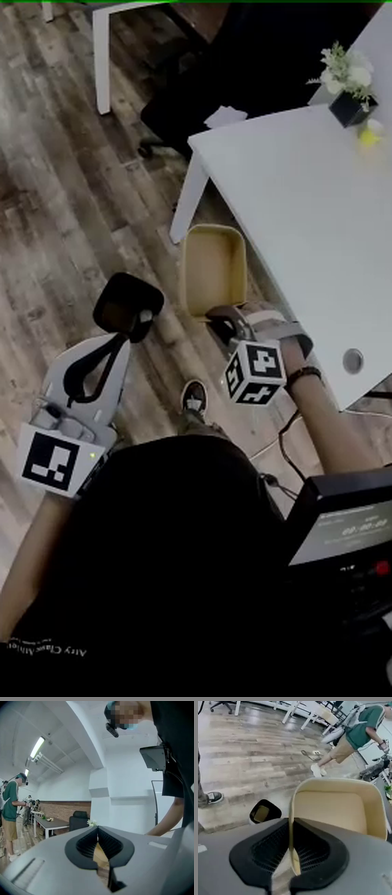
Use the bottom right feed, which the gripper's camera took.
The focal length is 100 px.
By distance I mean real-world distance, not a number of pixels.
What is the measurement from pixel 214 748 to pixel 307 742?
1.888 metres

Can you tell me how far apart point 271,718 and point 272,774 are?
5.030ft

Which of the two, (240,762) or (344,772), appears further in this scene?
(344,772)

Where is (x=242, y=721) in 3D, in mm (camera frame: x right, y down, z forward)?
(-941, -1307, 1188)

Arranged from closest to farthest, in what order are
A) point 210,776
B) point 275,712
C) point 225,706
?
point 210,776
point 225,706
point 275,712

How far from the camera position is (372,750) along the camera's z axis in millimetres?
3787

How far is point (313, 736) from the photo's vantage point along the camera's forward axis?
2.297 meters

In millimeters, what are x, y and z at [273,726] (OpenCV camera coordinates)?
(-435, -1430, 1562)

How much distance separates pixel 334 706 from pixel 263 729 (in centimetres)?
345.9

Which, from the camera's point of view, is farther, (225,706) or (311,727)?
(311,727)

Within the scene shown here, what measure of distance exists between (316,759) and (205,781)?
192.5 cm

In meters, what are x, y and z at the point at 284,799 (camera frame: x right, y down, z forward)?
(-0.135, 0.022, 1.185)

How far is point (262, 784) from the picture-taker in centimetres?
109.4

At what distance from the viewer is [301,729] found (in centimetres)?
210.7

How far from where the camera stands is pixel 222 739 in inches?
36.37

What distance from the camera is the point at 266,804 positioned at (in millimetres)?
830

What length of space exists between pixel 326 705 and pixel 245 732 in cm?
353.7

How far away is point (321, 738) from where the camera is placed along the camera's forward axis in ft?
8.421

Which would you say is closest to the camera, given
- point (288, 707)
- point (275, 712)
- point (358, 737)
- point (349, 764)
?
point (358, 737)

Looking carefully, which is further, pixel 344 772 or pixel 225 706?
pixel 344 772

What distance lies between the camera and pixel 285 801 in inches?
46.89

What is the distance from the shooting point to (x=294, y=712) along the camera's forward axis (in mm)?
2138

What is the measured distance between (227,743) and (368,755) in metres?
5.907
